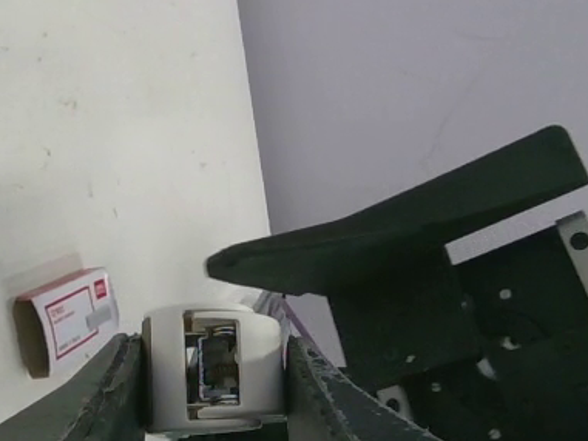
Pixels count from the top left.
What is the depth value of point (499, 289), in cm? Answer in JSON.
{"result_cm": 21.9}
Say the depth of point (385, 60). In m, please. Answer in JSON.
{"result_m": 0.712}
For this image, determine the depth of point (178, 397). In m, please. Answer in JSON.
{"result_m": 0.121}
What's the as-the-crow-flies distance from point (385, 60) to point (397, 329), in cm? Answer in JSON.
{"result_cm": 54.1}
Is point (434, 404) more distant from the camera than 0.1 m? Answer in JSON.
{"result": true}
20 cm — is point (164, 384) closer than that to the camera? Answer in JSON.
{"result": true}
